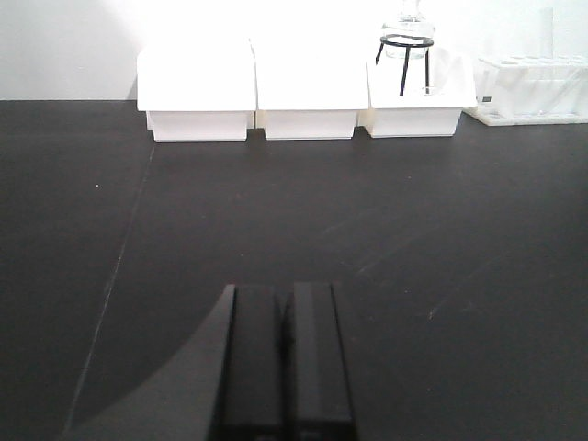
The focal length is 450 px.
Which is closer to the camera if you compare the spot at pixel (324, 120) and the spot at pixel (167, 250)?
spot at pixel (167, 250)
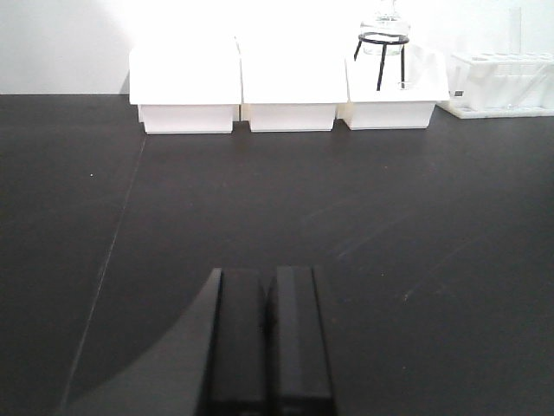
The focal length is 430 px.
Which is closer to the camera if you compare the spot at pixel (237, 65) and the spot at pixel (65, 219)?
spot at pixel (65, 219)
